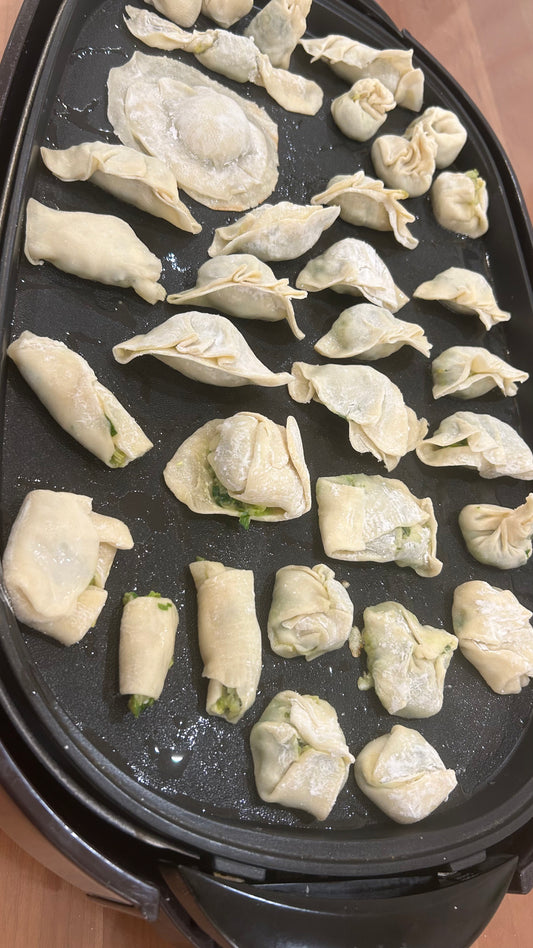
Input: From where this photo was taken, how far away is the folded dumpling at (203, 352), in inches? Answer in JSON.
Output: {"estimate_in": 17.7}
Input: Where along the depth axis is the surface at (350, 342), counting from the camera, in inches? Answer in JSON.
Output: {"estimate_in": 20.2}
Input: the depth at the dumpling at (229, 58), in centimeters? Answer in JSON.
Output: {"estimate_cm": 54.7}
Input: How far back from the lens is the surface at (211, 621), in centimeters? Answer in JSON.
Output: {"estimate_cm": 42.3}
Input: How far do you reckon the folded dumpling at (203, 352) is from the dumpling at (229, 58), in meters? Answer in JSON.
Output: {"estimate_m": 0.215}
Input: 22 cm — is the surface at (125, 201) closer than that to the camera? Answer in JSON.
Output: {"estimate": false}
